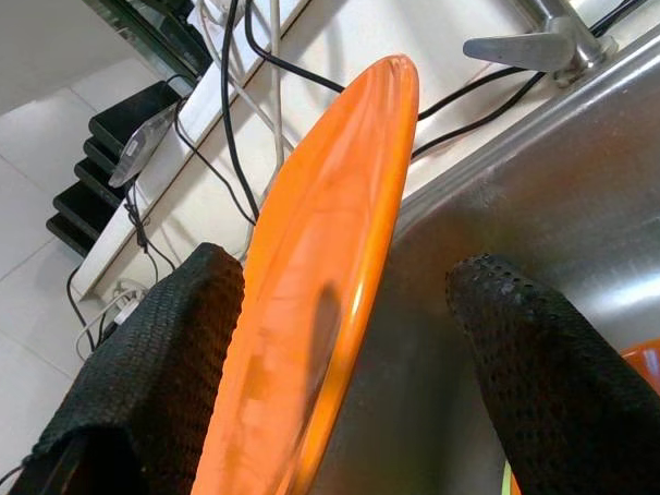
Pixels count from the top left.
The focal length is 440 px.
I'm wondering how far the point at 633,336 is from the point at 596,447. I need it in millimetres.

347 millimetres.

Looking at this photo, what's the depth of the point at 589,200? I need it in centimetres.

33.0 centimetres.

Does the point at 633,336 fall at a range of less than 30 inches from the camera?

Yes.

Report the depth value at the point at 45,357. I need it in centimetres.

79.6 centimetres.

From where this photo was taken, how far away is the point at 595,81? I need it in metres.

0.299 metres.

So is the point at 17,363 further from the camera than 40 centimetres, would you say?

Yes.

